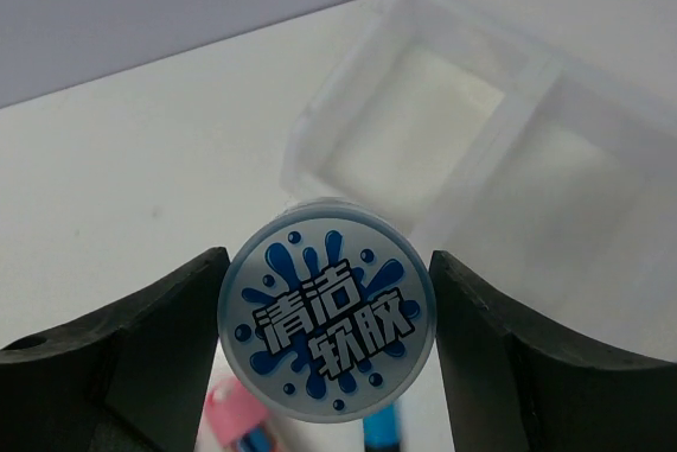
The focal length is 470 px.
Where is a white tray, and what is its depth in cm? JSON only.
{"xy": [338, 75], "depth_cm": 33.2}
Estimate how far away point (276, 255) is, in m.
0.122
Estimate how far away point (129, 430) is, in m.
0.082
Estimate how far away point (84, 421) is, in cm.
6.8
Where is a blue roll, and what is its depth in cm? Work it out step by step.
Location: (326, 326)
Edges: (245, 242), (408, 386)
Apparent span = √((408 - 245)² + (386 - 242)²) = 217 px
True span ≈ 5.7 cm
Distance from the camera = focal length · true span / apparent span = 470 · 5.7 / 217 = 12.3 cm
